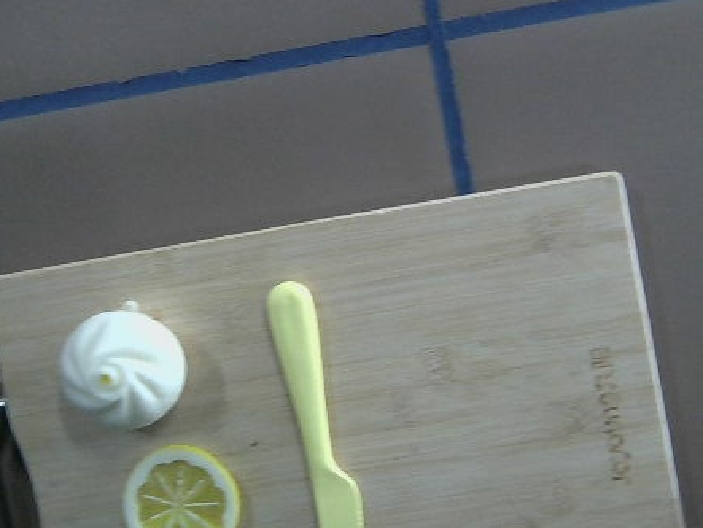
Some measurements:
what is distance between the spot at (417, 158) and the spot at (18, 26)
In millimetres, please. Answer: 224mm.
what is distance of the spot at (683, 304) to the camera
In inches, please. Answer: 15.1in.
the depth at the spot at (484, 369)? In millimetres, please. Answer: 378mm.
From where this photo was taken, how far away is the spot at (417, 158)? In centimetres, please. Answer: 38.9cm.
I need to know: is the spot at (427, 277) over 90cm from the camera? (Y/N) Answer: N.
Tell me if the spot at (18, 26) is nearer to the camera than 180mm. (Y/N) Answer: N.
